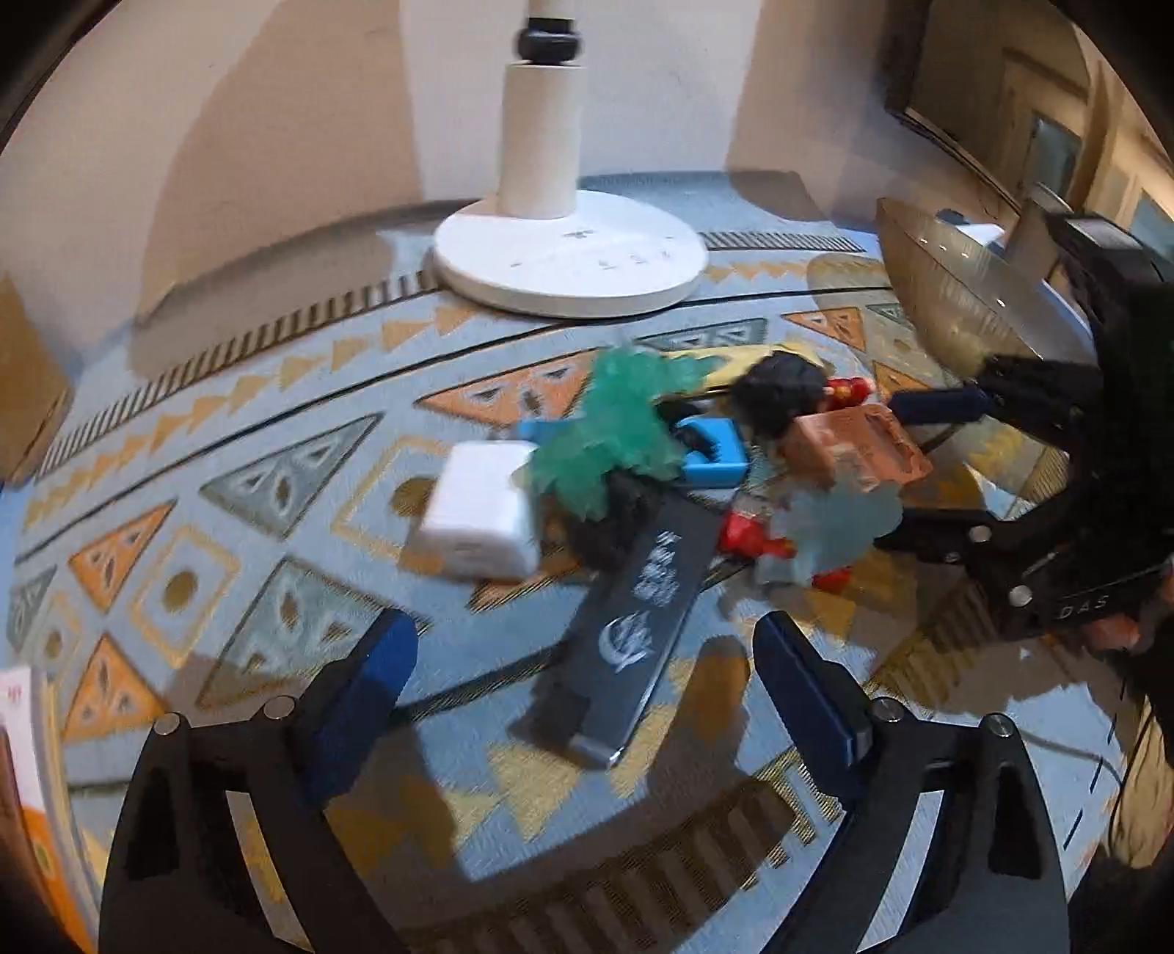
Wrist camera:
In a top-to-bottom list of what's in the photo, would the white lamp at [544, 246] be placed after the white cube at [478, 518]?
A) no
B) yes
A
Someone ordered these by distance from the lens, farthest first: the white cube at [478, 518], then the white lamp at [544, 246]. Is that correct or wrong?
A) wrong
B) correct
A
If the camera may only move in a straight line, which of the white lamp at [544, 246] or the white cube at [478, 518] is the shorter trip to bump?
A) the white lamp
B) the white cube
B
